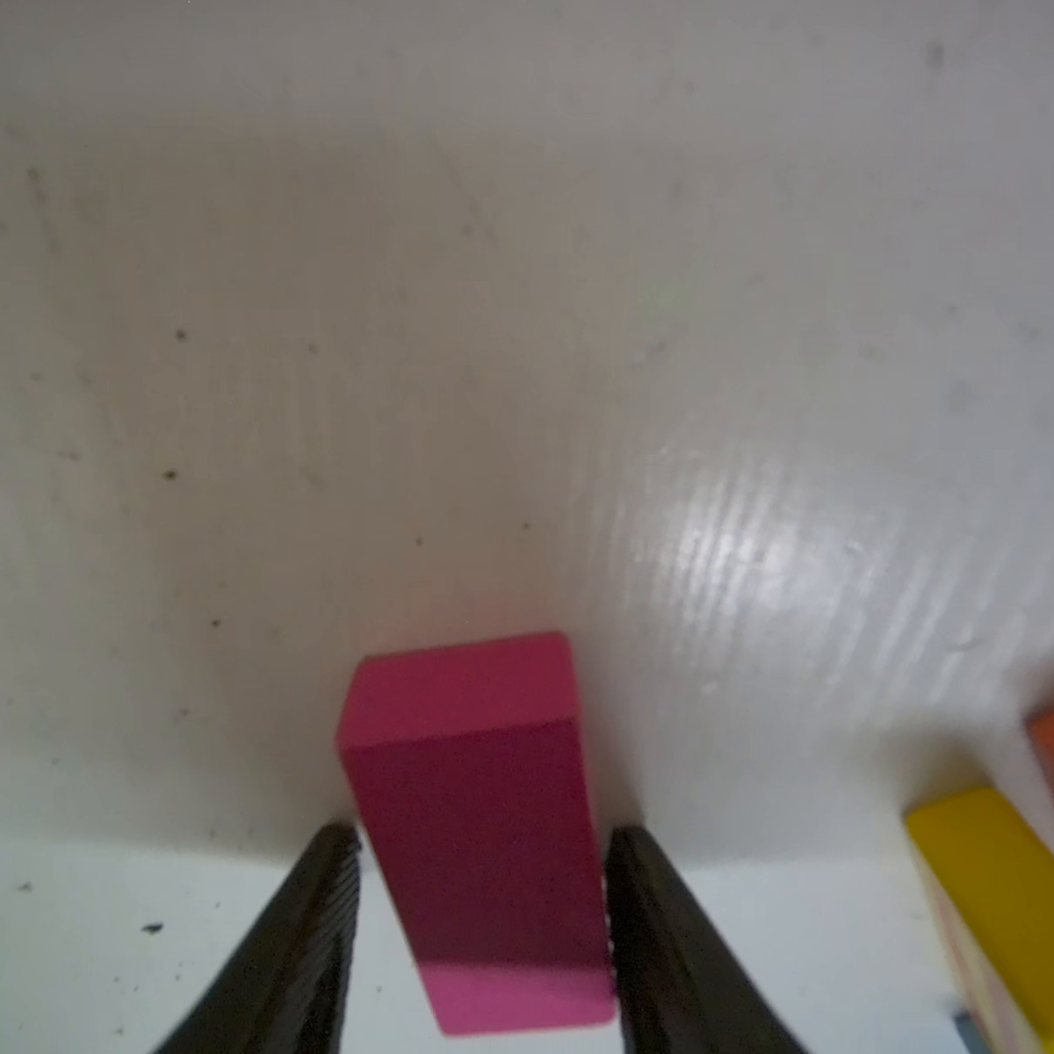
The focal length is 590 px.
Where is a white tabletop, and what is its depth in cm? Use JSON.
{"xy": [285, 366], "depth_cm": 6.1}
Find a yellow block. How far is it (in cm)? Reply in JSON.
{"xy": [1033, 913], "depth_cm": 7.6}
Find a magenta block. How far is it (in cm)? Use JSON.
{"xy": [463, 730], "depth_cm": 6.8}
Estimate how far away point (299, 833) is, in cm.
9.4
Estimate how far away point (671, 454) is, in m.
0.07
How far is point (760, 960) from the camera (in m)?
0.11
